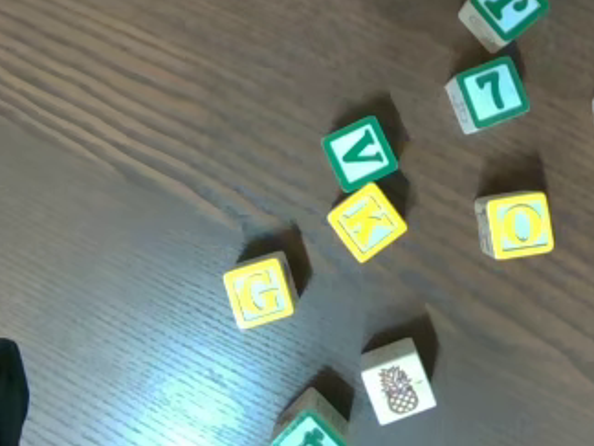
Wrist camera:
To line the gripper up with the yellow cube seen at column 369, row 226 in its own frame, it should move 3 centimetres right and 9 centimetres down.
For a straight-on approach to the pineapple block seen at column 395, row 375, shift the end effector 4 centimetres right and 15 centimetres down.
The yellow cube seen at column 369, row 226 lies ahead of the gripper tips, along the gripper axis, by 18 centimetres.
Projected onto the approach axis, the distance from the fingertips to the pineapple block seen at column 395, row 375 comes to 15 centimetres.
